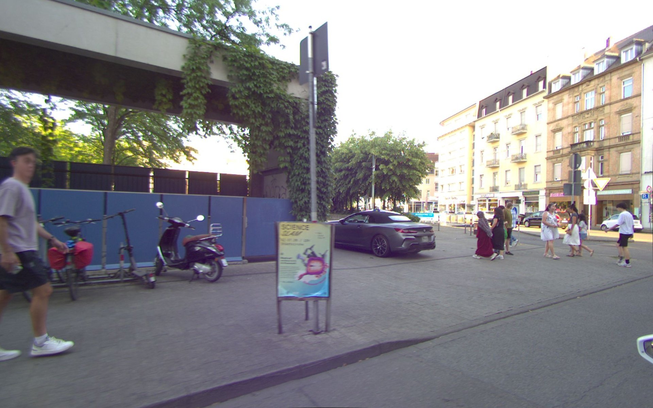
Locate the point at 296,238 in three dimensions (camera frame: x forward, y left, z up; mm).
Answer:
(3928, 379, -360)

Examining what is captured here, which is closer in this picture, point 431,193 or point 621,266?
point 621,266

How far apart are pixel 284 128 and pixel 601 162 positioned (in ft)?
135

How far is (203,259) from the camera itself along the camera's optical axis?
242 inches

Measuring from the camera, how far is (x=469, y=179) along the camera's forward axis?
62108mm

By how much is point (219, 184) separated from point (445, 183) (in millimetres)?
64081

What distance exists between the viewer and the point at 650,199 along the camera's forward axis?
2976 cm

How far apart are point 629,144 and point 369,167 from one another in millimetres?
28029

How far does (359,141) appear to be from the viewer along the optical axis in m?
26.3

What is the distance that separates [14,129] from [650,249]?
3811cm

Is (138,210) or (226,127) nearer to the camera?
(138,210)

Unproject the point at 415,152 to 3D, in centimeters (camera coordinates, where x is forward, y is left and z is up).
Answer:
(2361, -606, 366)

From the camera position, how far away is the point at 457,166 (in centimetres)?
6480

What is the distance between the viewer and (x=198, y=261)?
243 inches

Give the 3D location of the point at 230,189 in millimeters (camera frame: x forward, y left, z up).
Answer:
(11834, 3478, 584)

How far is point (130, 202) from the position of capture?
22.6 ft

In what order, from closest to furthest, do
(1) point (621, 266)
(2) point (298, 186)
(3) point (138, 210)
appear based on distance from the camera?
(3) point (138, 210) < (2) point (298, 186) < (1) point (621, 266)

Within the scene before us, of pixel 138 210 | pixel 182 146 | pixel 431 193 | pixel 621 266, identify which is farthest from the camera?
pixel 431 193

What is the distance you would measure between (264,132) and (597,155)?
4240cm

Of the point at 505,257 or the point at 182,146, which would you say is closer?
the point at 505,257

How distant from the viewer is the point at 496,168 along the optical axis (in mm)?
53138

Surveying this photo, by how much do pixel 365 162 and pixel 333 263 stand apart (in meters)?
17.1

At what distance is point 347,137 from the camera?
28.5m
